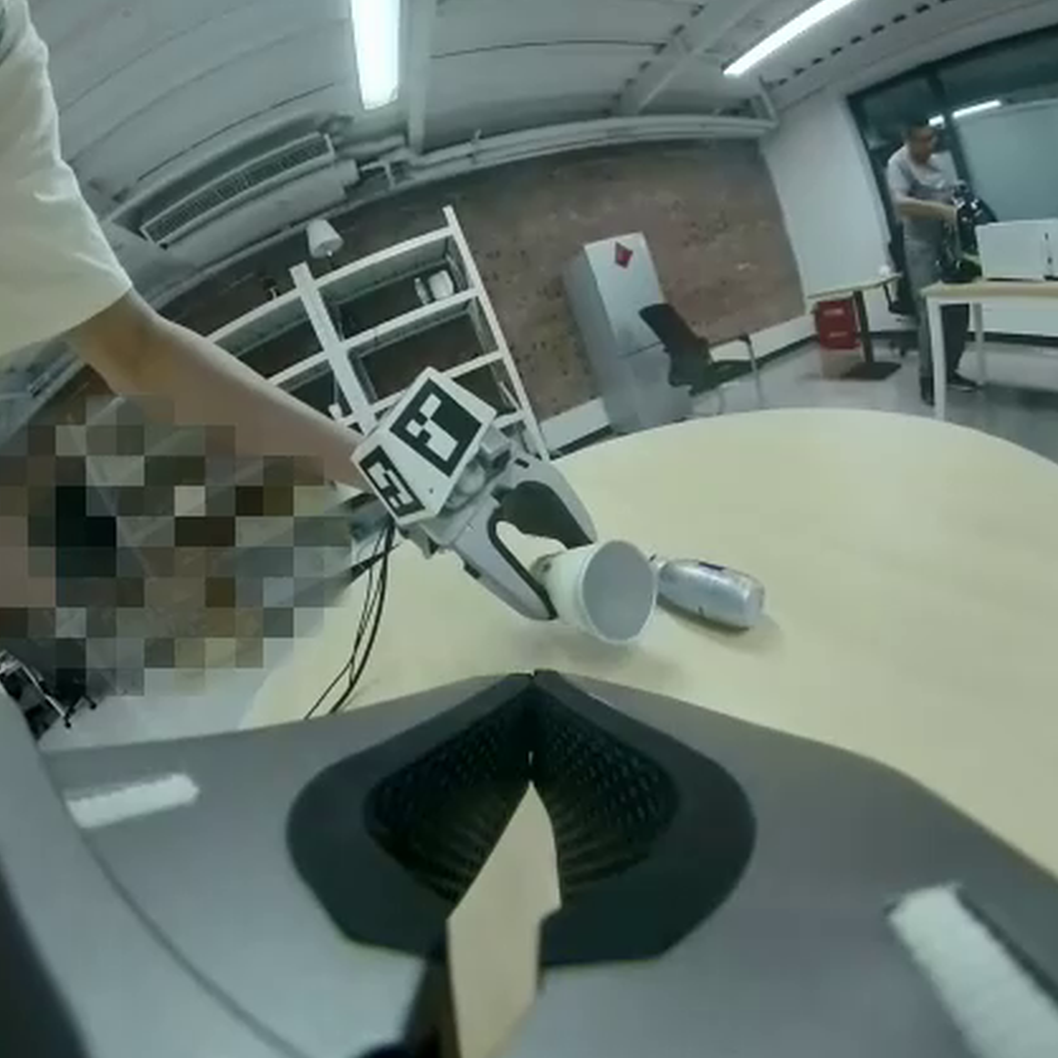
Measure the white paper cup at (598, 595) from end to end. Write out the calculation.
True span ≈ 7.8 cm
Edges: (558, 609), (656, 577)
Apparent span = √((656 - 558)² + (609 - 577)²) = 103 px
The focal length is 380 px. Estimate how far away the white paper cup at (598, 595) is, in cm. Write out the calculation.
Distance from the camera = focal length × true span / apparent span = 380 × 7.8 / 103 = 28.8 cm
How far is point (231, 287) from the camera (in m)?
2.215
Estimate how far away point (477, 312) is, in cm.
262.2
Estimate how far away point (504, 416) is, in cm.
247.3
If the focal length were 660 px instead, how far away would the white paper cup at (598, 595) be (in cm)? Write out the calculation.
Distance from the camera = focal length × true span / apparent span = 660 × 7.8 / 103 = 50.0 cm
